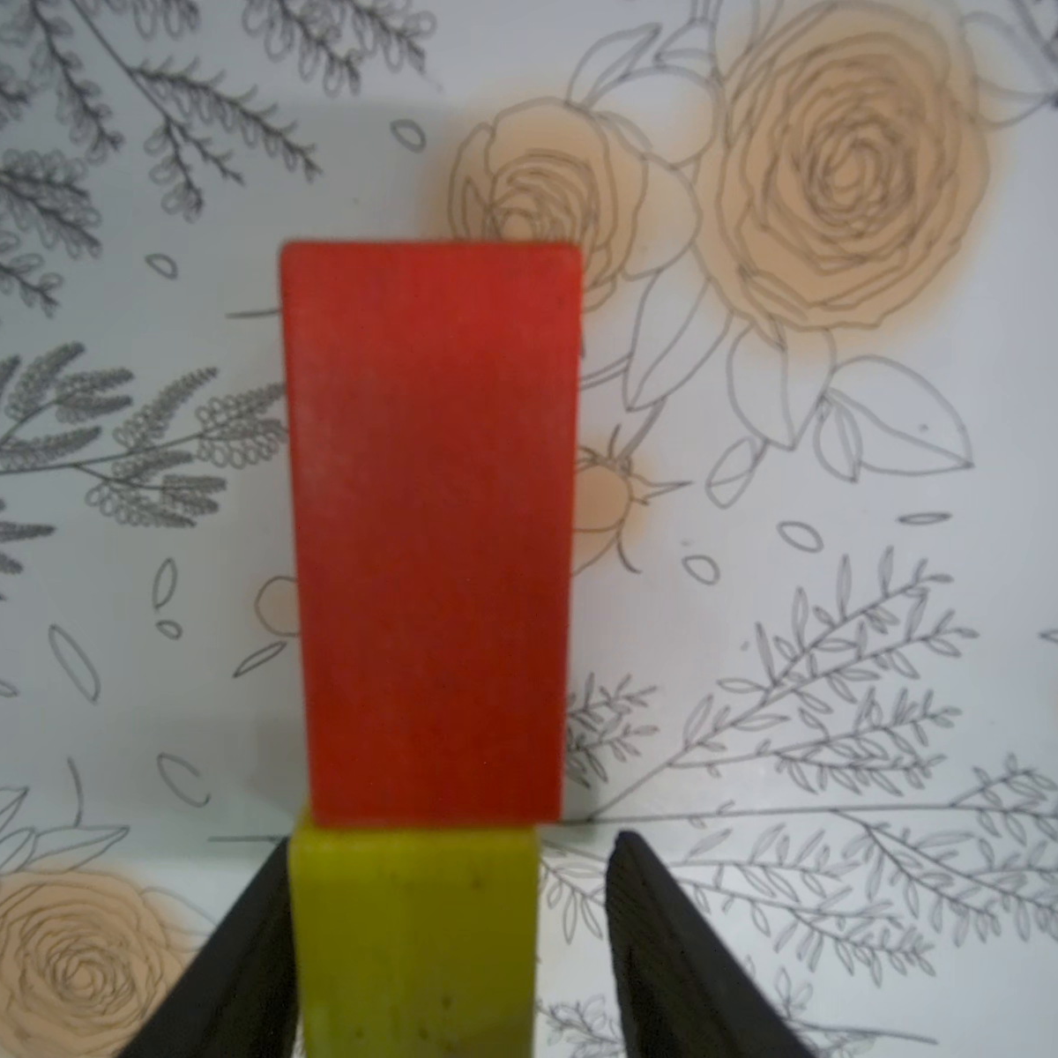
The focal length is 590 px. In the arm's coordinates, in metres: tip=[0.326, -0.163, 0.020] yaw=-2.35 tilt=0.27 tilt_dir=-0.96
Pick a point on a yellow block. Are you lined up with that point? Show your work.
Yellow block: pixel (413, 945)
Where the gripper would land: (451, 861)
Offset right in the image ≈ -0.006 m
Offset up in the image ≈ 0.007 m (measured parallel to the ground, though from here the point appears below the landing spot)
Image right, in the arm's axes = (cos(yaw), sin(yaw)) = (cos(-2.35), sin(-2.35)) = (-0.703, -0.711)
Image up, in the arm's axes = (-sin(yaw), cos(yaw)) = (0.711, -0.703)
Move = offset right × image right + offset up × image up = -0.006 × (-0.703, -0.711) + 0.007 × (0.711, -0.703) = (0.009, -0.001) m
Target = tip + move = (0.326, -0.163) + (0.009, -0.001) = (0.335, -0.164) m
Length of the move = √(0.009² + (-0.001)²) = 0.009 m
Lined up (within 0.02 m)? 0.009 < 0.02, so yes
